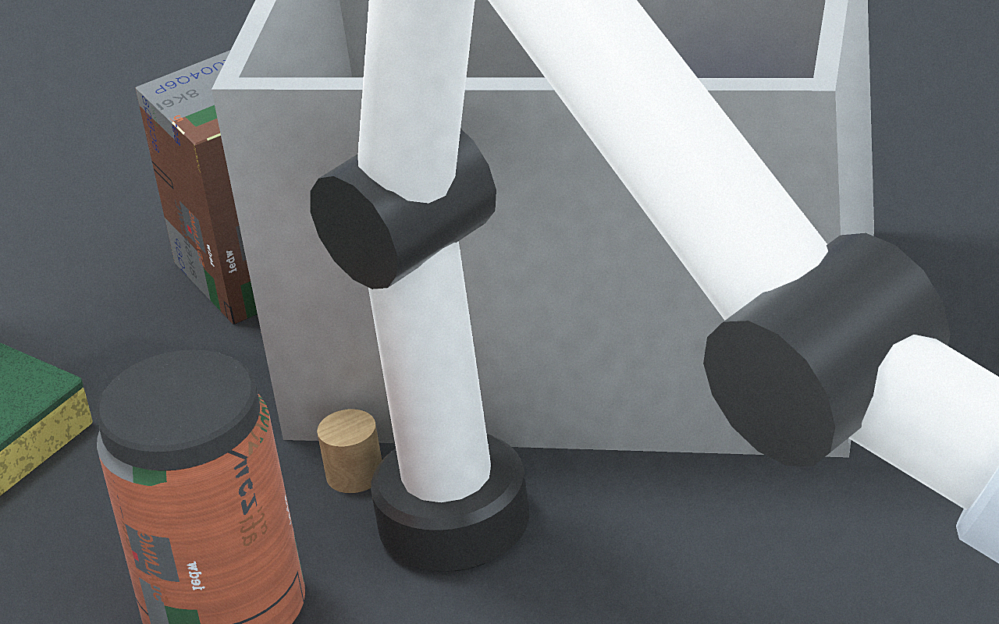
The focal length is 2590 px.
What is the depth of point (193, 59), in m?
1.717
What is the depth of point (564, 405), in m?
1.333
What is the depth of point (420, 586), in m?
1.277
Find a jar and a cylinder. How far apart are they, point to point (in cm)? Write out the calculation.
Jar: at (199, 492), depth: about 118.2 cm
Cylinder: at (349, 449), depth: about 132.4 cm
Difference in the image plane: about 6.1 cm
Depth difference = 132.4 - 118.2 = 14.2 cm
Straight-line distance = sqrt(difference in the image plane^2 + depth difference^2) = sqrt(6.1^2 + 14.2^2) = 15.5 cm
